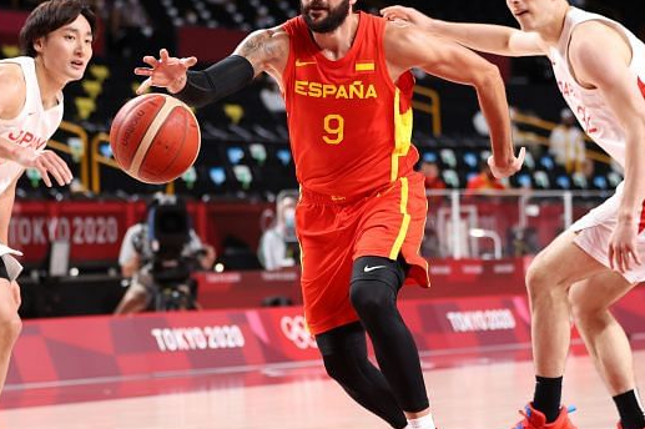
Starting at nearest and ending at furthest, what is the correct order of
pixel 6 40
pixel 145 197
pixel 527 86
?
1. pixel 145 197
2. pixel 6 40
3. pixel 527 86

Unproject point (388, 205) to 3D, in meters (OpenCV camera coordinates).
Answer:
(0.27, -0.04, 6.01)

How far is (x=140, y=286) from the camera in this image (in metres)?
14.8

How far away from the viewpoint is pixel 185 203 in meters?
16.0

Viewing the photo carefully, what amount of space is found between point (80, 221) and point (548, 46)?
35.4 feet

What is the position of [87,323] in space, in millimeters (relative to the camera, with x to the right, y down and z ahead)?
(-2098, 977, 13225)

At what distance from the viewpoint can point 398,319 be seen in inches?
230

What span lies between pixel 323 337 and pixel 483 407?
3750mm

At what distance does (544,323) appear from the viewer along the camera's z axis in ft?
21.3

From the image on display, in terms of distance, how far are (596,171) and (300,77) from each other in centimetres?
1889

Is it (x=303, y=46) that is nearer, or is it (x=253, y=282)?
(x=303, y=46)

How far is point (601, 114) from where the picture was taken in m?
6.32

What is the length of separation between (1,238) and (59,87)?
73 centimetres

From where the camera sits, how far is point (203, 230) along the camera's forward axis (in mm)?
17718

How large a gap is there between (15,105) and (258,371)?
7.80m

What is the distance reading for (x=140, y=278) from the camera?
14834mm

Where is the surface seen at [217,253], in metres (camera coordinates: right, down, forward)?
(-1.27, 0.48, 18.00)

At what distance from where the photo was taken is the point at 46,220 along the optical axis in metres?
16.2

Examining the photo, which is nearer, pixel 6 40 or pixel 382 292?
pixel 382 292

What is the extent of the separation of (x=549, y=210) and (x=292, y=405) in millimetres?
9227

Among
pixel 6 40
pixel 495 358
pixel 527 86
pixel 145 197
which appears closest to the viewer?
pixel 495 358

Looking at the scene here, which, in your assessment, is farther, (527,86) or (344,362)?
(527,86)

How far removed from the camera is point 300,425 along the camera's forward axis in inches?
350
